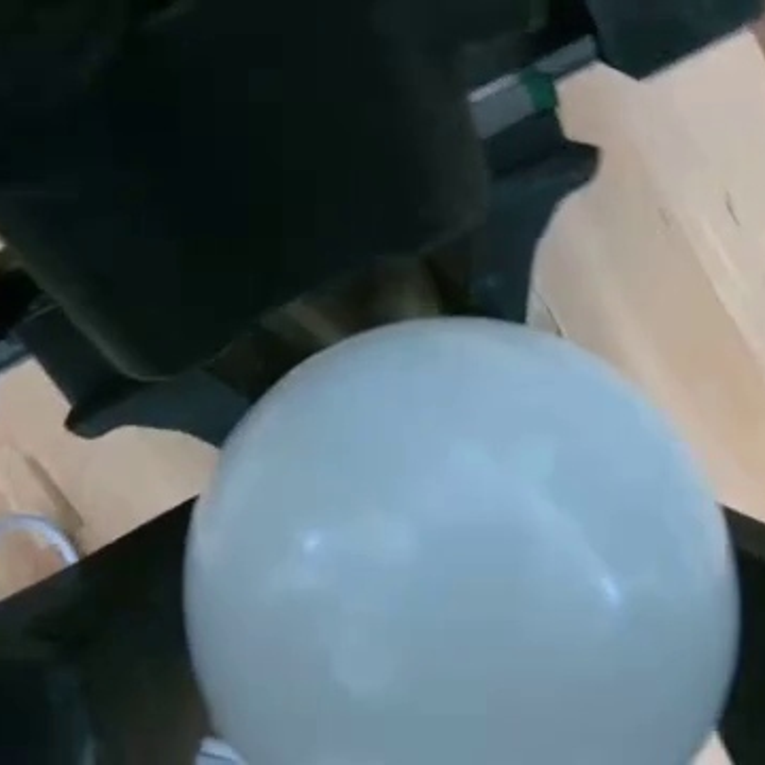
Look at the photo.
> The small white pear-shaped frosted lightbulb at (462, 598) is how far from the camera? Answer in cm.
Roughly 6.7 cm
